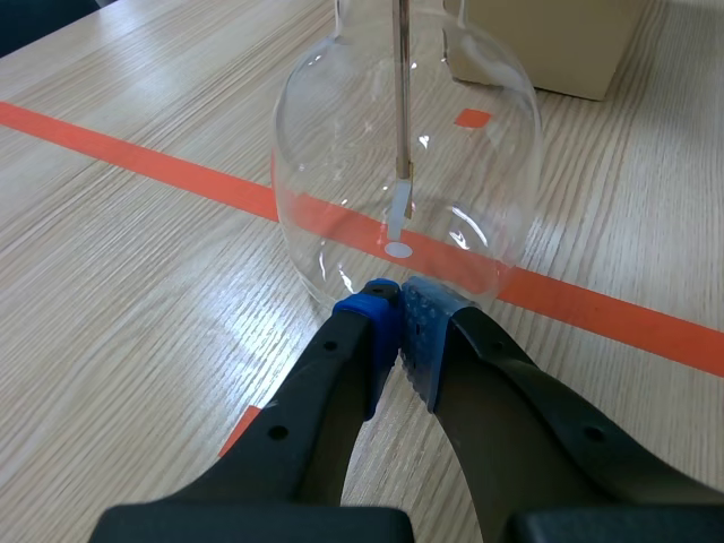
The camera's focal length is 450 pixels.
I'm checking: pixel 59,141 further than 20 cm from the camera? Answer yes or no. yes
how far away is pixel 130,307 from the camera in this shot About 19.1 cm from the camera.
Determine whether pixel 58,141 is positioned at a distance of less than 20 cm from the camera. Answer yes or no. no
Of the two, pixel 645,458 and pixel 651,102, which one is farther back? It's pixel 651,102.
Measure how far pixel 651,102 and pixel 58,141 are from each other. 36.4 cm
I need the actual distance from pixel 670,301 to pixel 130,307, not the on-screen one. My estimate is 22.4 cm.
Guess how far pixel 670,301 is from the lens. Around 17.6 cm.
